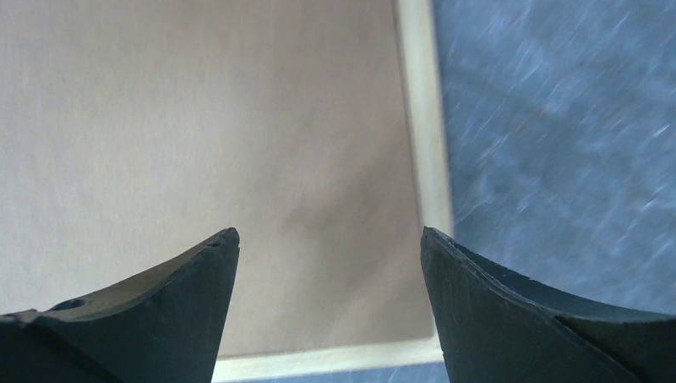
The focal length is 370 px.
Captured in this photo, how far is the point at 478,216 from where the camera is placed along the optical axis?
0.199 m

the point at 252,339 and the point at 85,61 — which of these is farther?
the point at 252,339

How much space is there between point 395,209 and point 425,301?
0.189ft

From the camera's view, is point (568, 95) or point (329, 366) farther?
point (329, 366)

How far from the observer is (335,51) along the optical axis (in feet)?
0.608

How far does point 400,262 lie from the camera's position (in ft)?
0.672

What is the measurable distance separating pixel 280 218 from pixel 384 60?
0.099 m

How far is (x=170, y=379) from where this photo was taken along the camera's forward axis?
0.288 feet

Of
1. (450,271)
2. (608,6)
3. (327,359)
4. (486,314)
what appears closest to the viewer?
(486,314)

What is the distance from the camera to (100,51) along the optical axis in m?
0.186

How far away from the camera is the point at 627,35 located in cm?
17.9

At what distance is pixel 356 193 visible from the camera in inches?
7.80

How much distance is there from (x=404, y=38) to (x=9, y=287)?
269 mm

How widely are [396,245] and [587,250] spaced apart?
10.4 cm

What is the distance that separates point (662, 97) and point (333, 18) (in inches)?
6.66

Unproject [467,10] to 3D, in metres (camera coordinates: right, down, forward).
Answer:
(0.064, -0.089, 0.179)

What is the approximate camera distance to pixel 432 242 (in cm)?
13.4

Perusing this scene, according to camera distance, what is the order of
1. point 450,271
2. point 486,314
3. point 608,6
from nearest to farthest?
1. point 486,314
2. point 450,271
3. point 608,6

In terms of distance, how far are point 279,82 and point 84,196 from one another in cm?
12.7

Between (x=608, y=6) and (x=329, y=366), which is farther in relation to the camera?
(x=329, y=366)

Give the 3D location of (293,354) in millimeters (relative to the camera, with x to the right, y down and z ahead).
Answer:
(-27, 98, 218)

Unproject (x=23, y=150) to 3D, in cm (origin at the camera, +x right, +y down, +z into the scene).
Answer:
(-17.4, -2.2, 19.7)

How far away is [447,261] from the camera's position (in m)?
0.118
